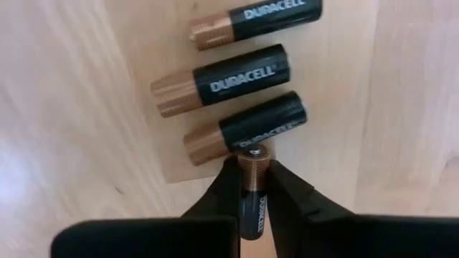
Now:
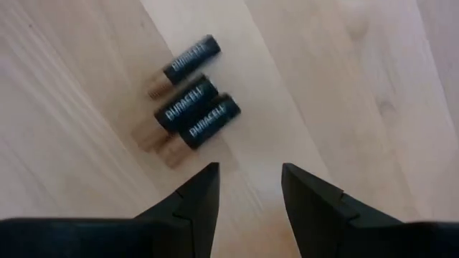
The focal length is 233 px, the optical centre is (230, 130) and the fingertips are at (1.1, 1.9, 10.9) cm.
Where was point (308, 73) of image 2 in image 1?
[397, 96]
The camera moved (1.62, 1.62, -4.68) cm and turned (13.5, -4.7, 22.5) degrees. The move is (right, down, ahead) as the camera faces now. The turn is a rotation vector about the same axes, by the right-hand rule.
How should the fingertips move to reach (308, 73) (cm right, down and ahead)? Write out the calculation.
Same point in image 1: (397, 96)
Lens distortion: small
Corrected for the turn = (397, 96) rotated by (-13.5, 4.7, -22.5) degrees = (404, 83)
Disparity in x = 404 − 308 = 96 px
Pixels from centre = 404 − 230 = 174 px
Depth = (focal length × move right − pixels from centre × move ahead) / disparity = (233 × 1.62 − 174 × (-4.68)) / 96 = (377.46 − (-814.32)) / 96 = 1191.78 / 96 = 12.4 cm
Right of the camera = (x − centre x) × depth / focal length = (308 − 230) × 12.4 / 233 = 4.2 cm
Down from the camera = (y − centre y) × depth / focal length = (73 − 130) × 12.4 / 233 = -3.0 cm
Offset = (right, down, depth) − fingertips = (4.2, -3.0, 12.4) − (1.1, 1.9, 10.9) = (3.1, -4.9, 1.5) cm
Would closing now pinch that exact spot? no
